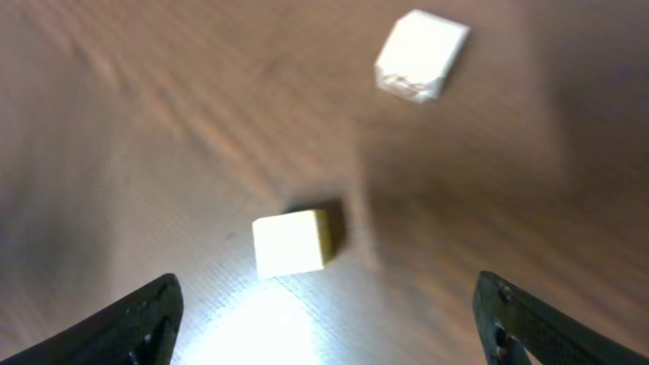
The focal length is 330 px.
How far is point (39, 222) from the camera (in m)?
0.237
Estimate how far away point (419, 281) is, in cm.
17.8
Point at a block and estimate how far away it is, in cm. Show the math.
Location: (427, 37)
Edge pixels: (388, 40), (449, 69)
Apparent size = √((449 - 388)² + (69 - 40)²) = 68 px
Real size ≈ 3.4 cm
Distance from the camera = focal length · real size / apparent size = 330 · 3.4 / 68 = 16.5 cm
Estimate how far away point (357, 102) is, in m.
0.199
